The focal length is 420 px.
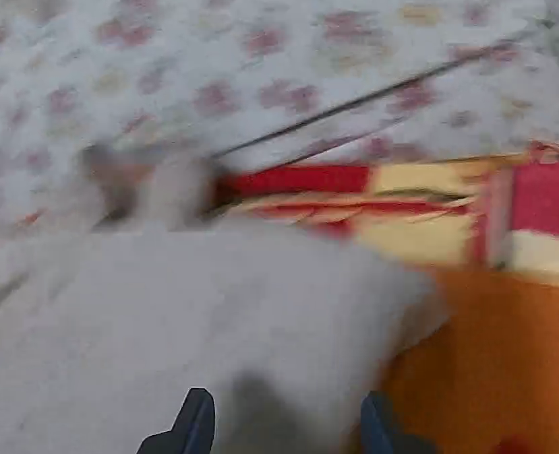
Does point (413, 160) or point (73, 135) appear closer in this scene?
point (413, 160)

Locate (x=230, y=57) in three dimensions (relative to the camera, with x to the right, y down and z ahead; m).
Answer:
(-0.038, -0.133, 0.304)

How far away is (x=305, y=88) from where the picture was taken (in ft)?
0.979

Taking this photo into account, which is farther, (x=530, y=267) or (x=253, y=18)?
(x=253, y=18)

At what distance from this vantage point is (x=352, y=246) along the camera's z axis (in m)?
0.188

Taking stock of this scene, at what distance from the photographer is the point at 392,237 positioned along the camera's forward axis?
249 mm

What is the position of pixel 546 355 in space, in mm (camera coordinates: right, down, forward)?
(128, 56, 161)

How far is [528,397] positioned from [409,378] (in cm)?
5.7

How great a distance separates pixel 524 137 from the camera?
284mm

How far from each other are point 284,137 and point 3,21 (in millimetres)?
344

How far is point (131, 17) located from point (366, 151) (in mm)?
233

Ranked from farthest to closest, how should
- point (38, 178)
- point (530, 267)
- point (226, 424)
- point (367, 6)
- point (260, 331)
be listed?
point (38, 178), point (367, 6), point (530, 267), point (260, 331), point (226, 424)

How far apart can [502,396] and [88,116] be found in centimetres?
36.9

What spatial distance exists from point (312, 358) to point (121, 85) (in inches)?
11.26

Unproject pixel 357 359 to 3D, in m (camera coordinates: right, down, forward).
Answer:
(0.031, 0.051, 0.153)

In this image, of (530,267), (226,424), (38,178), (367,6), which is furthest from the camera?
(38,178)

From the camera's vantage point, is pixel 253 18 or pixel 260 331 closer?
pixel 260 331

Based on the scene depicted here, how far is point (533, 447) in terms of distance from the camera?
0.422ft

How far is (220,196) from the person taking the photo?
301 mm

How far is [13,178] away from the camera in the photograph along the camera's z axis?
37.4 cm

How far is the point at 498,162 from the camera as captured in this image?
258mm

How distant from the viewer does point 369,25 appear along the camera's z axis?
0.916 ft
